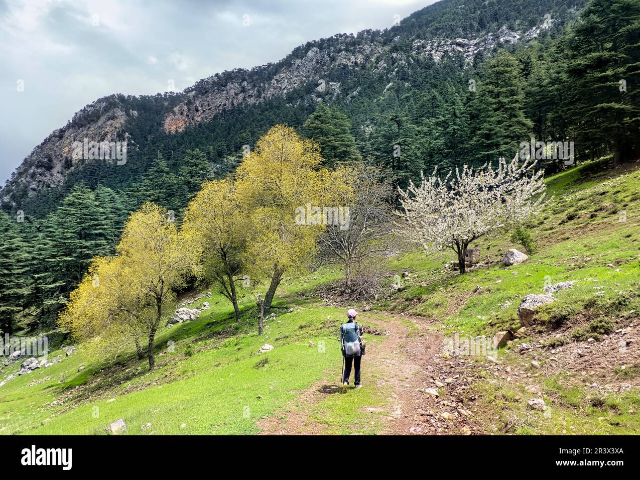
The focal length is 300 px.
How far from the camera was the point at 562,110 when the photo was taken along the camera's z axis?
45476mm

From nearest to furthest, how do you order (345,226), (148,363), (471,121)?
1. (148,363)
2. (345,226)
3. (471,121)

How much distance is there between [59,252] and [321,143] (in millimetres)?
54143

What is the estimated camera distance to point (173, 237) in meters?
29.2

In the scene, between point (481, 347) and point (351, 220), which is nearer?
point (481, 347)

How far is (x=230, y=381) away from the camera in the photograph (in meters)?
14.1

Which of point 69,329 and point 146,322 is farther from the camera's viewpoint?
point 69,329

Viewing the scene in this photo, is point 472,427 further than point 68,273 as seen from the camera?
No

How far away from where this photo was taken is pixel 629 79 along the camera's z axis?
33.8 m

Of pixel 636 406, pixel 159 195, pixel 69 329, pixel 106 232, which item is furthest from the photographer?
pixel 159 195

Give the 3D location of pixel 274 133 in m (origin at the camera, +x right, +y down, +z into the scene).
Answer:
(-5.17, -12.28, 34.69)

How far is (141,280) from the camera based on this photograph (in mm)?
26800

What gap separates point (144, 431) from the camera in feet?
30.0

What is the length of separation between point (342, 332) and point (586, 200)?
29.9 m

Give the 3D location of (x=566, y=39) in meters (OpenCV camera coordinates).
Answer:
(46.01, -37.46, 55.92)

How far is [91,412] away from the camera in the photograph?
54.1 feet

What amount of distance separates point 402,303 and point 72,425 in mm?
20821

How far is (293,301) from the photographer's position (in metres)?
35.2

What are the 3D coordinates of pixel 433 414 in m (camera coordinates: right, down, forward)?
(3.15, 4.82, 8.32)

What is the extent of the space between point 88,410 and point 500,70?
219ft

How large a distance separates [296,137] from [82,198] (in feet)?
180

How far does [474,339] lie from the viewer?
13.5 metres

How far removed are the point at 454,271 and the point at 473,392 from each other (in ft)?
60.7
